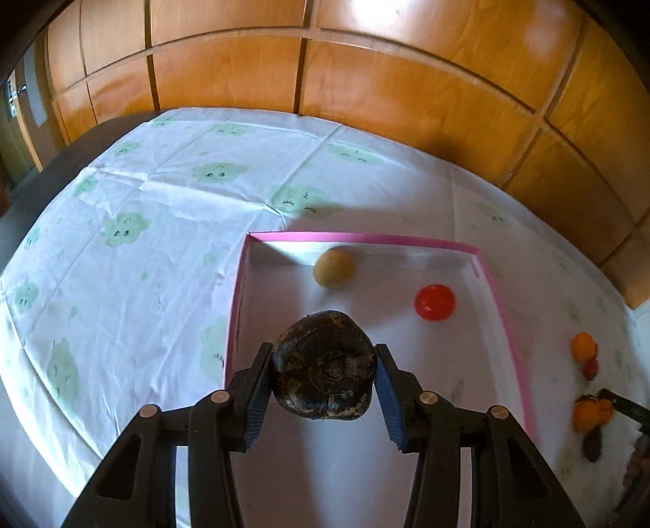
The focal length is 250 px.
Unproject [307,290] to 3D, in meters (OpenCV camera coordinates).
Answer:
(-0.011, 0.005, 0.175)

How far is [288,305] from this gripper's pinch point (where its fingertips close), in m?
0.047

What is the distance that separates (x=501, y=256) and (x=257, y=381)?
28.6 centimetres

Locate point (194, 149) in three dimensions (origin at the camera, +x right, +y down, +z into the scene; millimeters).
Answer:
(-173, -180, 269)

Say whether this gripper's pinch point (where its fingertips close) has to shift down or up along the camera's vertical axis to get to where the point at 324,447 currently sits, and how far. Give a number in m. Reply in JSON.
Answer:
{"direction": "down", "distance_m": 0.060}

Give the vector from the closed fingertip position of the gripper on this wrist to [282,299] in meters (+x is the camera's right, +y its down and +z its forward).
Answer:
(-0.027, -0.023, 0.038)

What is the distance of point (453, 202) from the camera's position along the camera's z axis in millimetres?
271

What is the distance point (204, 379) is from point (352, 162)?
27.5cm

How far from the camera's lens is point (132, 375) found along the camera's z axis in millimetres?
126

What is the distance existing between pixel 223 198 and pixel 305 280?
0.123 metres

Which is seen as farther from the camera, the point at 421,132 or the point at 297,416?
the point at 421,132

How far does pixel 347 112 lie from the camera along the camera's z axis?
0.346m

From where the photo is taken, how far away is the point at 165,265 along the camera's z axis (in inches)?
6.93

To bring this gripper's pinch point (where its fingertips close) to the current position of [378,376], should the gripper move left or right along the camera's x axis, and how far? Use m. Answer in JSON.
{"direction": "right", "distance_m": 0.023}

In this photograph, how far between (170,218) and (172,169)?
0.316ft

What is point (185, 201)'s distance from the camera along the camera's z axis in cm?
21.5

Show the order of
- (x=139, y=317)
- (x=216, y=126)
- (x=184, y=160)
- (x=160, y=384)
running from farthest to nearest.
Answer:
(x=216, y=126), (x=184, y=160), (x=139, y=317), (x=160, y=384)

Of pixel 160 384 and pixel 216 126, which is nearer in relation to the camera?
pixel 160 384

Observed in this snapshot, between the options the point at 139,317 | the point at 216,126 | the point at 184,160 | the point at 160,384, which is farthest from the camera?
the point at 216,126

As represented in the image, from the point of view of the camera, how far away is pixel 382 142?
1.064 ft

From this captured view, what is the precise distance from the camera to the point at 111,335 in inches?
5.40

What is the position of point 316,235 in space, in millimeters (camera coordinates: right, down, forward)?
(-5, -33, 172)

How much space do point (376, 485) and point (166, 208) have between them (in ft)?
0.951

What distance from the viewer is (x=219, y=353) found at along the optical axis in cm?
14.7

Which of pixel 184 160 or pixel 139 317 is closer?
pixel 139 317

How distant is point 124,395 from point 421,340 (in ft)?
0.702

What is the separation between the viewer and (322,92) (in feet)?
1.069
